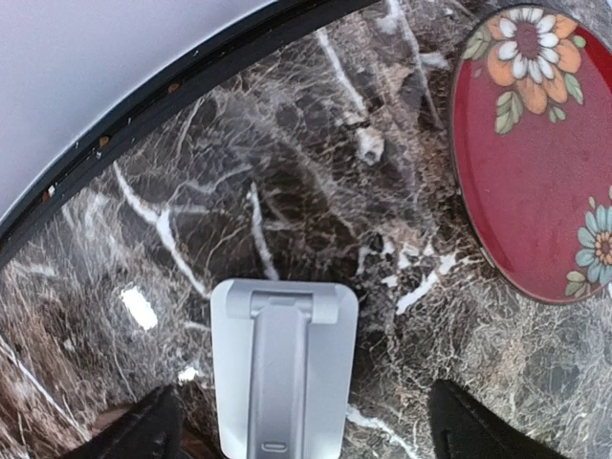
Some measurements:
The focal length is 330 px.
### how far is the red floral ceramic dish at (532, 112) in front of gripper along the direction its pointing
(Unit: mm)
81 millimetres

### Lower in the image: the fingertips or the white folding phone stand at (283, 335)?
the fingertips

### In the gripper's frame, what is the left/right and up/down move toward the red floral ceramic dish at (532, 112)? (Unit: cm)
11.6 centimetres right; 8.9 centimetres up

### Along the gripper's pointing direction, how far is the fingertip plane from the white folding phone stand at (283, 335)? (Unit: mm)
29 millimetres

